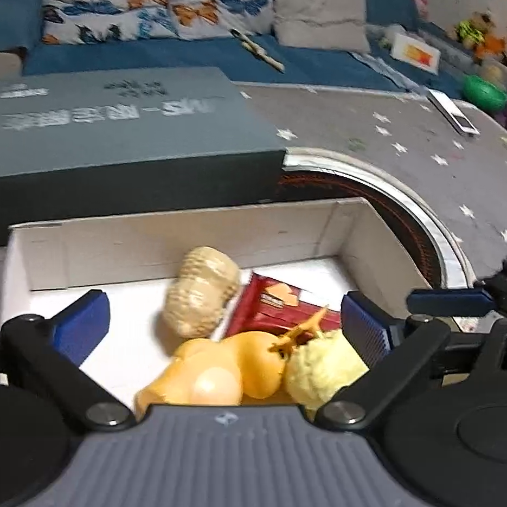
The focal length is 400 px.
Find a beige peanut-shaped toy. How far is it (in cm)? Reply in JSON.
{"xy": [198, 296], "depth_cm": 25.1}
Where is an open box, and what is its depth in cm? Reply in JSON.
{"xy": [353, 233], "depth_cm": 33.1}
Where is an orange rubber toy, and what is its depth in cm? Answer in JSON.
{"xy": [218, 374], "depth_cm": 20.3}
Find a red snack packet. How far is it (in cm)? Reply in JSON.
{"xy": [272, 304], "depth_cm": 27.0}
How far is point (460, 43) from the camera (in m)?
2.01
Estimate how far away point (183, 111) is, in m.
0.38
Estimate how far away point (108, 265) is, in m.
0.28
